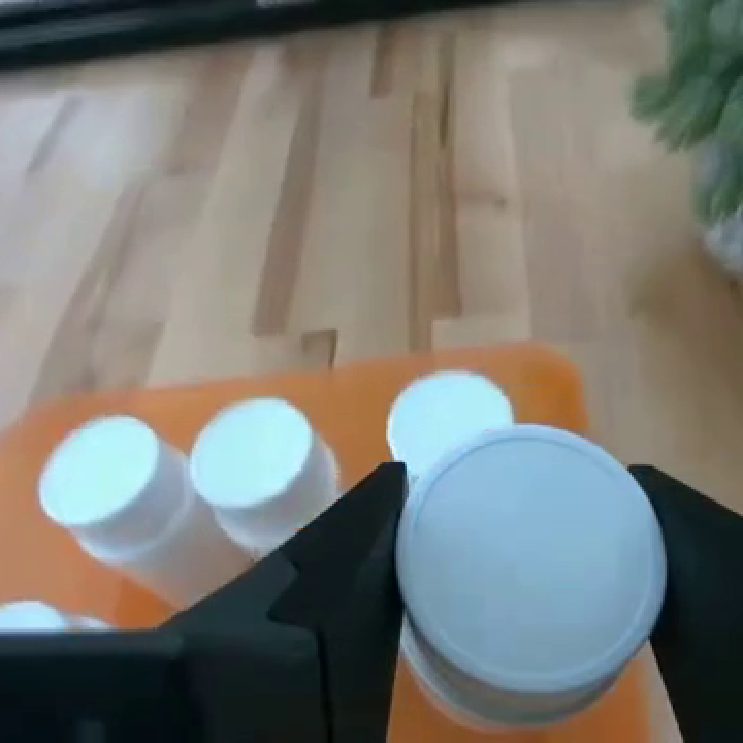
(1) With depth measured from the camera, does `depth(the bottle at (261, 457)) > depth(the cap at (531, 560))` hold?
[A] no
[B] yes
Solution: B
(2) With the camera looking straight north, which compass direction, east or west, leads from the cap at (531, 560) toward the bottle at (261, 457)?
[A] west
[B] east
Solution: A
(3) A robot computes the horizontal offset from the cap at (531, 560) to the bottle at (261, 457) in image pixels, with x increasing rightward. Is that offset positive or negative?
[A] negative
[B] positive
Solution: A
